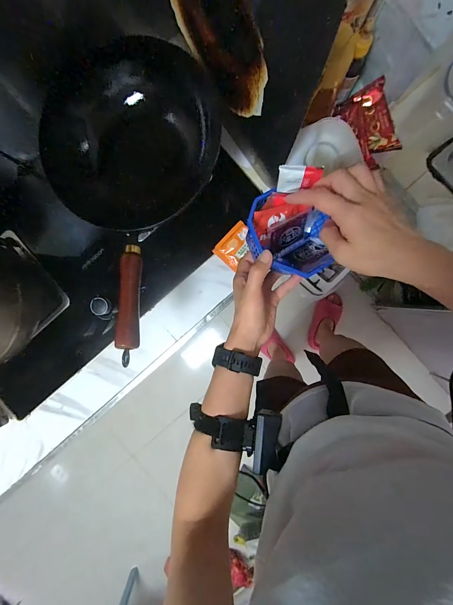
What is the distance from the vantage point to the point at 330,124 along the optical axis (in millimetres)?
497

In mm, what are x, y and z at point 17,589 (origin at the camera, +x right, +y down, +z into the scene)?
(-1174, 1612, 1553)

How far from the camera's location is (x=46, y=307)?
22.35 inches

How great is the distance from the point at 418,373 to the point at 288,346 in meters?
0.581

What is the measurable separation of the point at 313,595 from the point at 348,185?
343 mm

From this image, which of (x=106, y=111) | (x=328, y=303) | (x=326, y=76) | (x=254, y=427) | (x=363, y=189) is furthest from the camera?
(x=328, y=303)

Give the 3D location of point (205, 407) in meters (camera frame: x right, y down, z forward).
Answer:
(-0.026, 0.130, 0.340)

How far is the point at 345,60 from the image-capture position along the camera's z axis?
0.428m

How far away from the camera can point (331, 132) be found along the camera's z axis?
496 millimetres

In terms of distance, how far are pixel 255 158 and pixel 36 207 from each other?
1.774 feet

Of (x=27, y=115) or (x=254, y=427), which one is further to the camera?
(x=27, y=115)

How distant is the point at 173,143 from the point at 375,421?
1.934 ft

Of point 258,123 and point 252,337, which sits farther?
point 258,123

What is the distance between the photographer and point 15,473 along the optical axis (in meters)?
0.642

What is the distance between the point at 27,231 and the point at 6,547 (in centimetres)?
198.9

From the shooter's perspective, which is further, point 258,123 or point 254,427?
point 258,123

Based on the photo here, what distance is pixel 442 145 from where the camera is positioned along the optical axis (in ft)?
1.813

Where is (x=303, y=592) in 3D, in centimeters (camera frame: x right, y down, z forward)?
(5.1, 19.1, 18.2)

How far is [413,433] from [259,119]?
577 millimetres

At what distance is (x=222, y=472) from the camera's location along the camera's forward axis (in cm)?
31.3

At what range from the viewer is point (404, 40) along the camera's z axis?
45.7 centimetres

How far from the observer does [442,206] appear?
57.9 centimetres

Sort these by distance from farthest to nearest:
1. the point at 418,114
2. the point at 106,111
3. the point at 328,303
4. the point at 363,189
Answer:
the point at 328,303 → the point at 418,114 → the point at 106,111 → the point at 363,189
